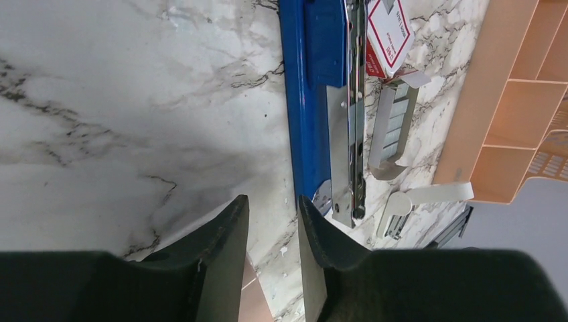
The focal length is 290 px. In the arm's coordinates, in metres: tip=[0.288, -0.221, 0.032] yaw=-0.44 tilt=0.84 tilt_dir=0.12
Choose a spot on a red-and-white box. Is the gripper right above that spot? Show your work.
Red-and-white box: pixel (389, 30)
Where the gripper would land: (249, 187)
Offset right in the picture ≈ 0.093 m
Offset up in the picture ≈ 0.078 m
Picture right, in the arm's axes = (cos(yaw), sin(yaw)) = (cos(-0.44), sin(-0.44)) = (0.905, -0.426)
Picture up, in the arm's axes = (-sin(yaw), cos(yaw)) = (0.426, 0.905)
Move = offset right · picture right + offset up · picture up = 0.093 · (0.905, -0.426) + 0.078 · (0.426, 0.905) = (0.117, 0.031) m
Goal = tip + move = (0.288, -0.221) + (0.117, 0.031) = (0.405, -0.190) m
Distance to move = √(0.117² + 0.031²) = 0.121 m
Lined up (within 0.02 m)? 0.121 ≥ 0.02, so no
